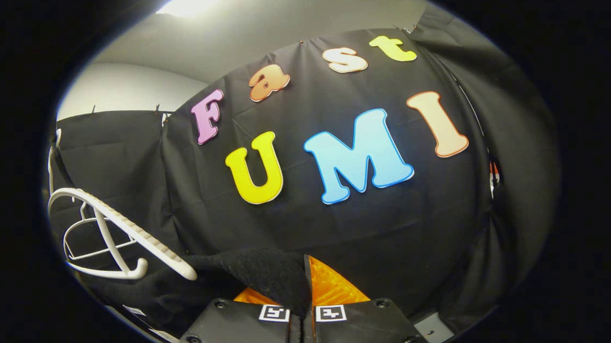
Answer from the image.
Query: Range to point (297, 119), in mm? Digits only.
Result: 665
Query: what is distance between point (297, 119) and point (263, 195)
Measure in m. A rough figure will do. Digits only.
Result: 0.37
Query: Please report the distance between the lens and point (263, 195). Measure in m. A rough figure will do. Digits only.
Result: 0.67
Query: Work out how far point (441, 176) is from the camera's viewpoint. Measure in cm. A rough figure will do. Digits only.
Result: 46
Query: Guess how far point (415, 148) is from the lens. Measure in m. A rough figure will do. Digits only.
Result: 0.50
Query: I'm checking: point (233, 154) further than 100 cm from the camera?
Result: no
